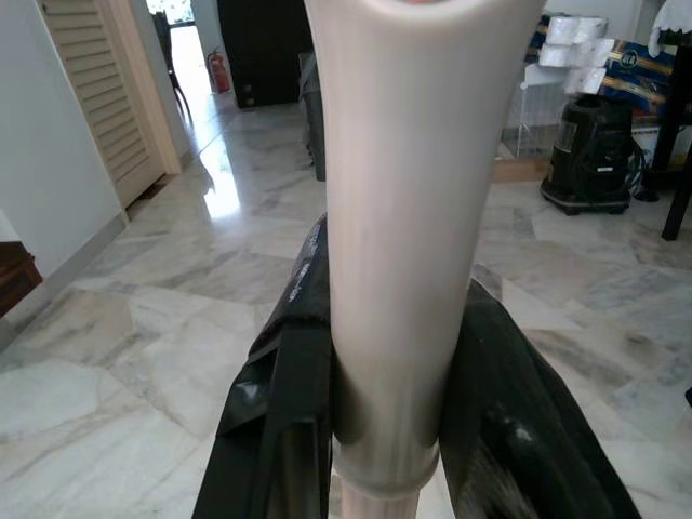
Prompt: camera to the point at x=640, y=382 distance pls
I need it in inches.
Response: That's 38.9 inches.

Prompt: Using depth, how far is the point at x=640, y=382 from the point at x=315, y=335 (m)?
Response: ~1.169 meters

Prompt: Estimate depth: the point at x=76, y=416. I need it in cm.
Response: Maybe 107.0 centimeters.

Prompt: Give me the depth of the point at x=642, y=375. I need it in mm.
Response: Roughly 1002 millimeters.

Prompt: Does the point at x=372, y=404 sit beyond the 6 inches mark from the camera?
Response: nope

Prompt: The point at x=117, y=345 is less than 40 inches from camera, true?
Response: nope

